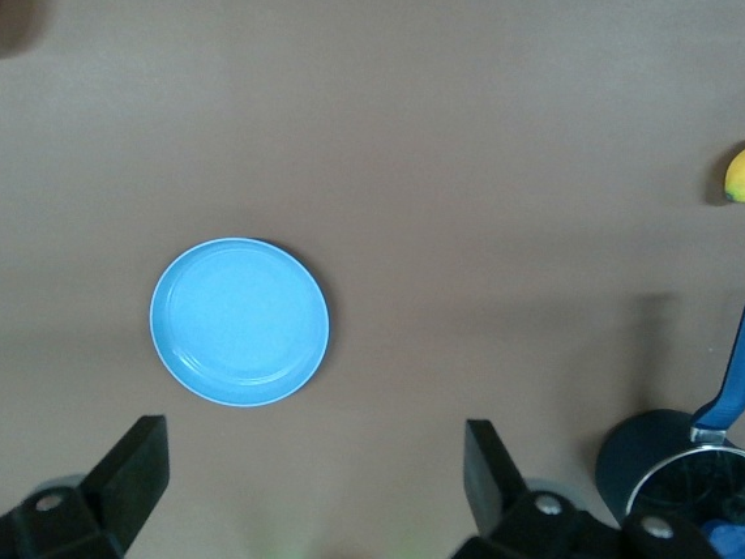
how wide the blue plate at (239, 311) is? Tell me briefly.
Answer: Close to 20.1 centimeters.
